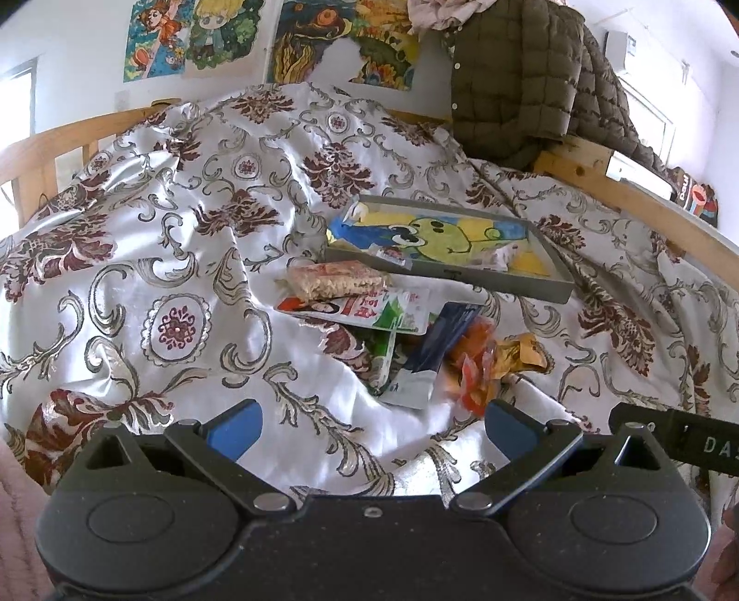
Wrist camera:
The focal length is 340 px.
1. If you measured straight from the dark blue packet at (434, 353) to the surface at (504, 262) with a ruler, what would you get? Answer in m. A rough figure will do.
0.18 m
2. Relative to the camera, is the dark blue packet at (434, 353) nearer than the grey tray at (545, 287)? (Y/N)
Y
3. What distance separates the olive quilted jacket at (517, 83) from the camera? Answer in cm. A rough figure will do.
72 cm
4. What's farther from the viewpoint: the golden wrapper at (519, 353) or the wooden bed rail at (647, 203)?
the wooden bed rail
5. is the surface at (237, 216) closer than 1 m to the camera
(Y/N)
Y
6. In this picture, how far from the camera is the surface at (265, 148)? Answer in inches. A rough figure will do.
24 in
